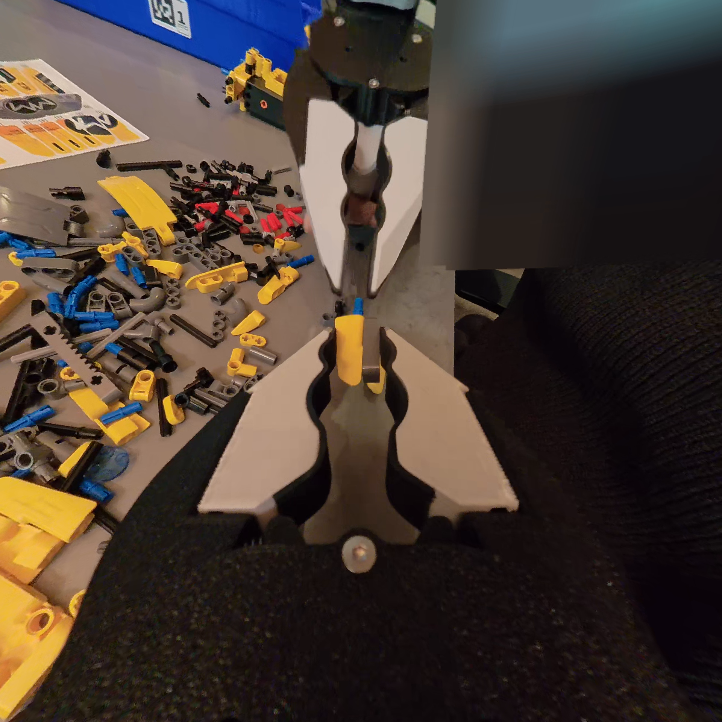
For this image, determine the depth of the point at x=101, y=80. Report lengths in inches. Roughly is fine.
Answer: 11 inches
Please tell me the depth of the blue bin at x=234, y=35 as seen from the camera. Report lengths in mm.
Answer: 347 millimeters
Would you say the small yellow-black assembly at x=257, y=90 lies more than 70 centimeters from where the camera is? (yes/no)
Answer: No
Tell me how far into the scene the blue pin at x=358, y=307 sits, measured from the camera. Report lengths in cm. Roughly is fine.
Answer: 16 centimeters
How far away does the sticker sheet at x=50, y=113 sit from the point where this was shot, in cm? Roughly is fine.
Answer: 24 centimeters
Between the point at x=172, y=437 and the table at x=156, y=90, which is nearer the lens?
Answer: The point at x=172, y=437
